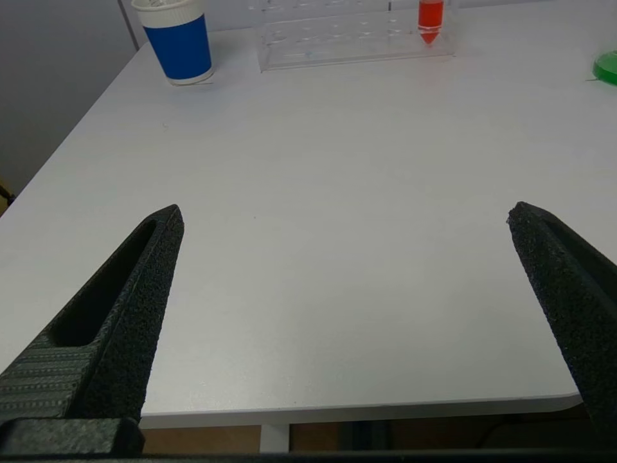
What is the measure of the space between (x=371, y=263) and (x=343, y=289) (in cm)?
2.8

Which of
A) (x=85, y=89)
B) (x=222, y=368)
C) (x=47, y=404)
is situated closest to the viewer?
(x=47, y=404)

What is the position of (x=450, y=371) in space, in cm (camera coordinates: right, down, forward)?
(7.5, 7.4, 21.7)

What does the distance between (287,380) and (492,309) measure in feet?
0.41

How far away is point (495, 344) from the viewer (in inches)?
8.86

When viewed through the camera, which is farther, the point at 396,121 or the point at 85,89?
the point at 85,89

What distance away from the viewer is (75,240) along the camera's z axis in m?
0.33

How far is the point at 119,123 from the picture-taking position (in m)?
0.46

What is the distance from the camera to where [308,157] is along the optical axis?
0.38 meters

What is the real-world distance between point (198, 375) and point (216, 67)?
442 millimetres

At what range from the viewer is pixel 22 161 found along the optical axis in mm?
924

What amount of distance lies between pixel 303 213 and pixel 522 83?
0.29 metres

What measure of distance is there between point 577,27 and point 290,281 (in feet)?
1.73

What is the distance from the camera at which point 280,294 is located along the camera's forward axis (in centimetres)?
26.7

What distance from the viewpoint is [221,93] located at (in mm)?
491

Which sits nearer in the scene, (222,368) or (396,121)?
(222,368)

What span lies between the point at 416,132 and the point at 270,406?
0.913ft

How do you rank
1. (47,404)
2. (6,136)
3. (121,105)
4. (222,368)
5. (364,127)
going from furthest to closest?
(6,136) > (121,105) > (364,127) > (222,368) > (47,404)

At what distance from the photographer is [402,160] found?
35.6cm

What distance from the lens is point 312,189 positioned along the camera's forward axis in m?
0.34

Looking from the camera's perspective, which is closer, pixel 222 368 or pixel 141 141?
pixel 222 368

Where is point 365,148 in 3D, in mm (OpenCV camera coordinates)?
(52, -76, 375)

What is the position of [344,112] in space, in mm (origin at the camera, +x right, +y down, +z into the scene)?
(38, -123, 427)
